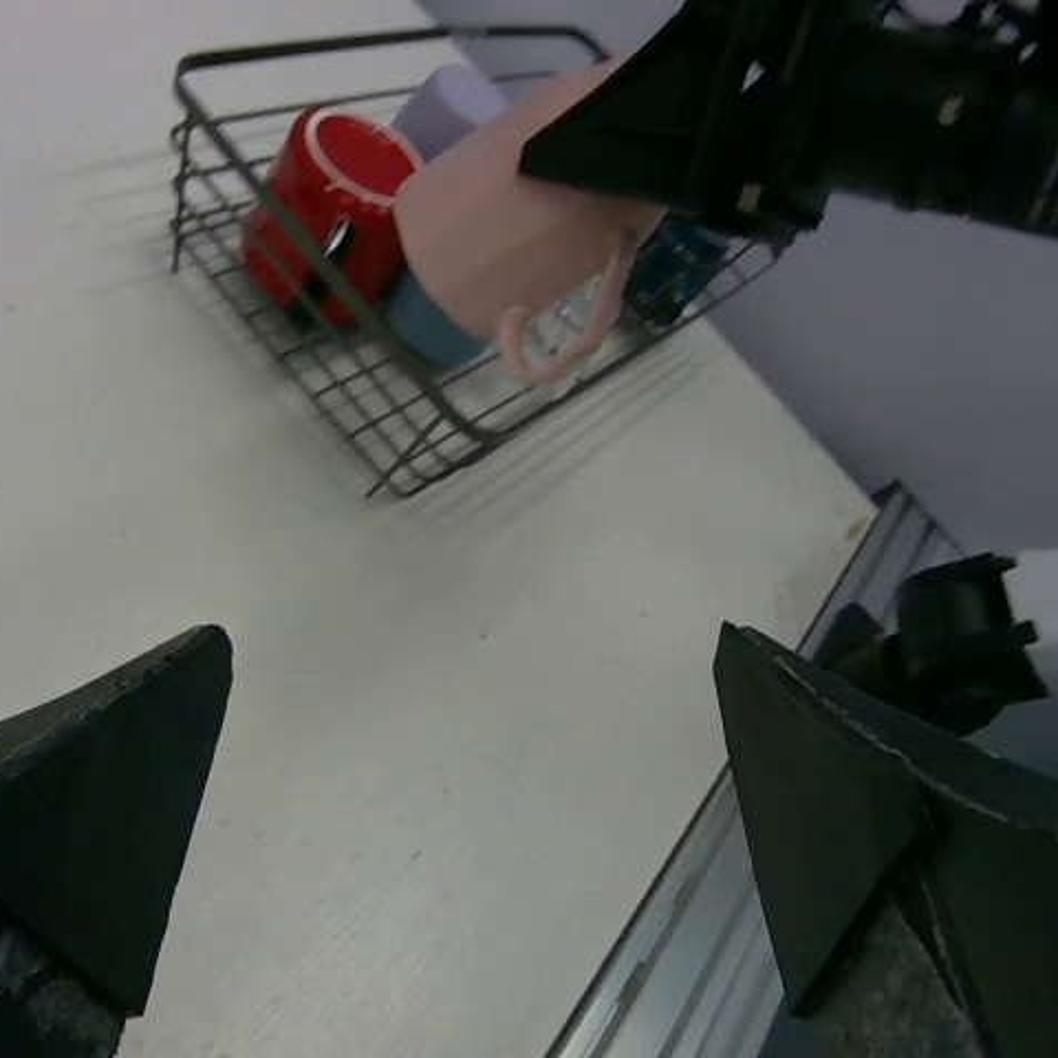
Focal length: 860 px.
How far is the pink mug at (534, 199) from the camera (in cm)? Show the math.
Real span ~ 9.3 cm
Opposite edges: (483, 127), (616, 317)
Span in pixels = sqrt((616 - 483)**2 + (317 - 127)**2) = 232 px
Depth = focal length * real span / span in pixels = 860 * 9.3 / 232 = 34.5 cm
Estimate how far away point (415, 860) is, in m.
0.400
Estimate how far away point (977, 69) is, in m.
0.272
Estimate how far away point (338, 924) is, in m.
0.369
